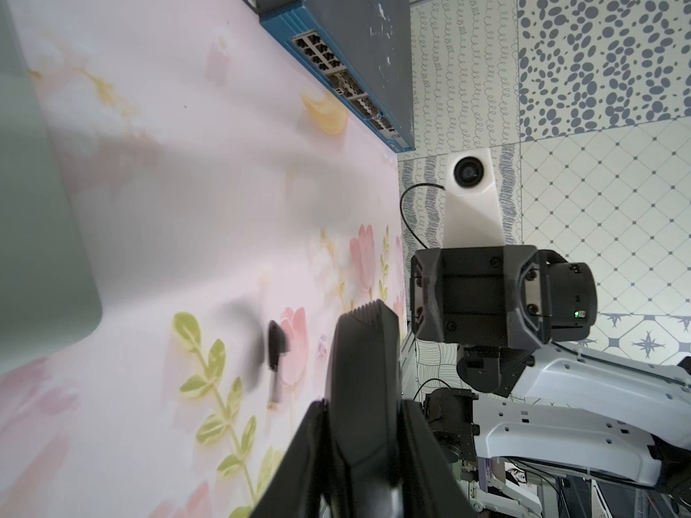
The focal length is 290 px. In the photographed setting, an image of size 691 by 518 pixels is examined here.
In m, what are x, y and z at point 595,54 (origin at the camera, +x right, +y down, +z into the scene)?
(0.504, -0.385, 0.542)

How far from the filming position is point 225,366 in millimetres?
205

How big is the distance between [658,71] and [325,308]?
0.748 m

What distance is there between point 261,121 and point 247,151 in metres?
0.032

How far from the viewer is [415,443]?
0.074 metres

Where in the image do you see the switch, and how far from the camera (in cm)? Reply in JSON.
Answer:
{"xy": [347, 77], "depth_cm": 32.9}

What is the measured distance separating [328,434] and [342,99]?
38.3 centimetres

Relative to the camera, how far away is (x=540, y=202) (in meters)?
0.617

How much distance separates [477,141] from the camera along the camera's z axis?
65.5 cm

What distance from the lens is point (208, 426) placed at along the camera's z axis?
19.3 cm

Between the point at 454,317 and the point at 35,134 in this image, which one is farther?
the point at 454,317

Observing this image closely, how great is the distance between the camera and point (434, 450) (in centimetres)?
7.1

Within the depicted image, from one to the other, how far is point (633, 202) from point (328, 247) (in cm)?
64.3

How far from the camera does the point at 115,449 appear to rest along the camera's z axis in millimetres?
146

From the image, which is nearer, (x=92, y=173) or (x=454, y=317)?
(x=92, y=173)

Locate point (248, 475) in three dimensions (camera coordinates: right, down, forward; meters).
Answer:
(-0.071, 0.150, 0.223)

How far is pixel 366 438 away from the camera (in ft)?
0.249

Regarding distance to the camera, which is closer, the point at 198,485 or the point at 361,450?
the point at 361,450
